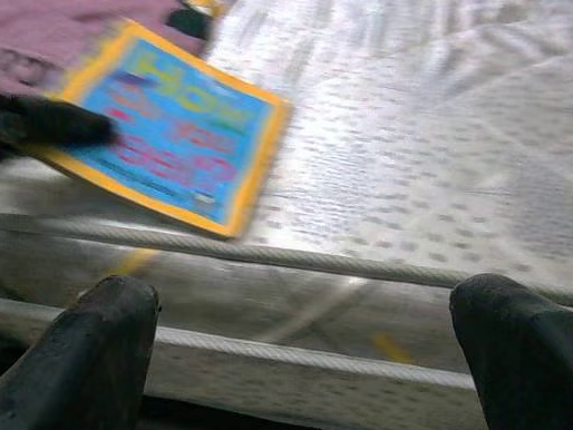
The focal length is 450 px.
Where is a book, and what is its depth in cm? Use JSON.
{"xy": [200, 130], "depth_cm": 37.4}
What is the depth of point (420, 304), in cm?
29.5
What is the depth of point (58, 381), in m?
0.061
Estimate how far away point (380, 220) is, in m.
0.330
